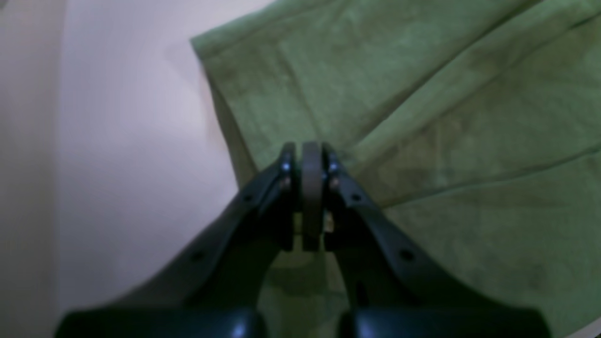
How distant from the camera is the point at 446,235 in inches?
6.02

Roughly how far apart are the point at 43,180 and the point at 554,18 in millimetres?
334

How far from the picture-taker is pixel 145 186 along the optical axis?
0.553 feet

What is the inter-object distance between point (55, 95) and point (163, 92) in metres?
0.080

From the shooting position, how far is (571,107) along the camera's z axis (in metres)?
0.138

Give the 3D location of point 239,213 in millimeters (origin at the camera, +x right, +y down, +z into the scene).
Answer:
(-20, 13, 77)

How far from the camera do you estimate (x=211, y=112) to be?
0.158 m

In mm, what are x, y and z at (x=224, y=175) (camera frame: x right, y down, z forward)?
(-51, 3, 161)

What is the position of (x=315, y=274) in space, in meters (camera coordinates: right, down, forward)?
(0.006, 0.060, 0.149)

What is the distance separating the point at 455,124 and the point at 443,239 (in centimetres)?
6.9

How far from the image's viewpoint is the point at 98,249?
0.178m

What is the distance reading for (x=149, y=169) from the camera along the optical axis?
16.7 cm

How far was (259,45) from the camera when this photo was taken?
6.00 inches

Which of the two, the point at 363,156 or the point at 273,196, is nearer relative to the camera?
the point at 273,196

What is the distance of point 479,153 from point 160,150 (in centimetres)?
19.5

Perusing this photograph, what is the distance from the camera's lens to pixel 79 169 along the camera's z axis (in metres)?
0.173

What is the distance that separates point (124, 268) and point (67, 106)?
0.117 meters

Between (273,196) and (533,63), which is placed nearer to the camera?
(273,196)

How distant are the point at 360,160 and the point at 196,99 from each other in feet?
0.352

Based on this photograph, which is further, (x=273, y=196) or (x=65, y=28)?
(x=65, y=28)

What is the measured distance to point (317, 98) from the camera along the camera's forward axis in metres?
0.151
